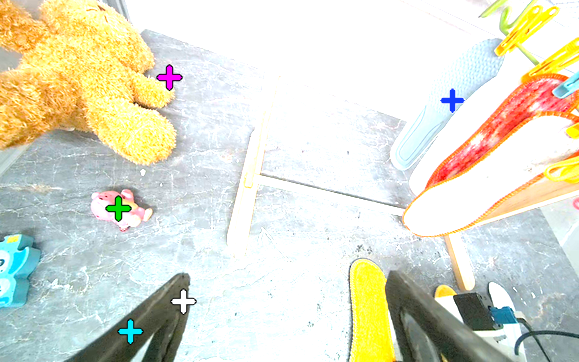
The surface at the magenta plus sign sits forty-two centimetres from the camera.
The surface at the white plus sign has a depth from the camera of nine centimetres.
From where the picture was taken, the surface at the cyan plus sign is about six centimetres away.
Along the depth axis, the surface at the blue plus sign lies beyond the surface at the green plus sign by eight centimetres.
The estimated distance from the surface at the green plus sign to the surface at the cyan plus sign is twenty-five centimetres.
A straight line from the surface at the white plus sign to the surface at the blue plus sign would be forty-four centimetres long.
